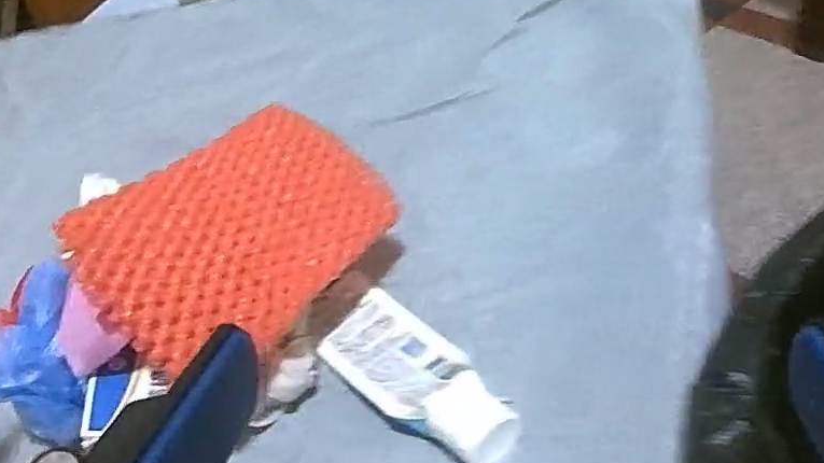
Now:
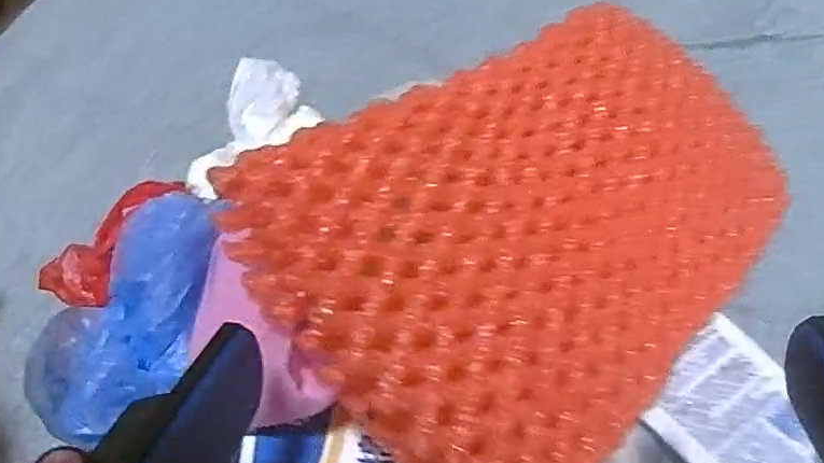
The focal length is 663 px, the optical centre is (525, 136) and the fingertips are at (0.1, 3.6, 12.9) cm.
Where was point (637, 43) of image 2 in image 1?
[284, 126]
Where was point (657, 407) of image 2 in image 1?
[329, 347]
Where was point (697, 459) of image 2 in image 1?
[351, 376]
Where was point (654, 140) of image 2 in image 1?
[285, 181]
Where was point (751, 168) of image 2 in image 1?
[359, 190]
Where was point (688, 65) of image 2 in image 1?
[323, 133]
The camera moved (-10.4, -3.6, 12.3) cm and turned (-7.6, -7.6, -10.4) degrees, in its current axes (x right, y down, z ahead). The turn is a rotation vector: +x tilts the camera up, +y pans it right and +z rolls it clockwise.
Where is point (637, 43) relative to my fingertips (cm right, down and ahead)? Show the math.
Match in image 1: (284, 126)
Lens distortion: too large to triangulate
Depth ≈ 19.6 cm
Right of the camera = (x − centre x) × depth / focal length = (637 − 525) × 19.6 / 663 = 3.3 cm
Down from the camera = (y − centre y) × depth / focal length = (43 − 136) × 19.6 / 663 = -2.7 cm
Offset = (right, down, depth) − fingertips = (3.3, -2.7, 19.6) − (0.1, 3.6, 12.9) = (3.2, -6.3, 6.7) cm
Is that point where the fingertips would close? no
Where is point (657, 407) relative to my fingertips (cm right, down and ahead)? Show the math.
Match in image 1: (329, 347)
Lens distortion: too large to triangulate
Depth ≈ 18.6 cm
Right of the camera ≈ 4.0 cm
Down from the camera ≈ 8.2 cm
Offset = (right, down, depth) − fingertips = (4.0, 8.2, 18.6) − (0.1, 3.6, 12.9) = (3.9, 4.6, 5.7) cm
Is that point where the fingertips would close? no
